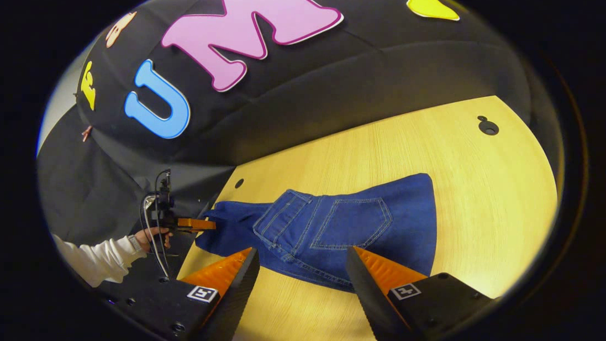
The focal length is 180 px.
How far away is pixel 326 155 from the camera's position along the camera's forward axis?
0.50 metres

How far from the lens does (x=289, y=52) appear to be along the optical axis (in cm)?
30.8

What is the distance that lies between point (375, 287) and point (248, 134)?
22.30 inches

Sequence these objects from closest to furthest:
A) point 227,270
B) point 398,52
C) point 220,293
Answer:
point 220,293 → point 227,270 → point 398,52

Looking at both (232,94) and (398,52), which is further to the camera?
(232,94)

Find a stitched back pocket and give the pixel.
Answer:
[350, 223]

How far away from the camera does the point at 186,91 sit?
0.40m

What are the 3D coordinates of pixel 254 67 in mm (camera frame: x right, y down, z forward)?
(-111, -279, 343)

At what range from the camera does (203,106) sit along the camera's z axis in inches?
17.72

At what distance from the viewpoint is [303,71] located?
349mm

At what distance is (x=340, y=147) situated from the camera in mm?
481

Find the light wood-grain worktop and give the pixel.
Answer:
(483,190)

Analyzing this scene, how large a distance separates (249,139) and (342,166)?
1.079ft

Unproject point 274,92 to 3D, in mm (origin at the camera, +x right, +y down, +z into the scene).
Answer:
(-71, -225, 407)

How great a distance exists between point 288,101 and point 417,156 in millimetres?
346

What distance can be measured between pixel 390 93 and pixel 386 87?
0.02 meters

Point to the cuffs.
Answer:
[218,219]

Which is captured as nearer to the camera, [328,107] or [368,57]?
[368,57]

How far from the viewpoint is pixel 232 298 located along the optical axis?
0.228 feet

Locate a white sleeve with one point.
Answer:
(93,255)

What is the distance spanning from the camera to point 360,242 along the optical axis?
25.2 cm
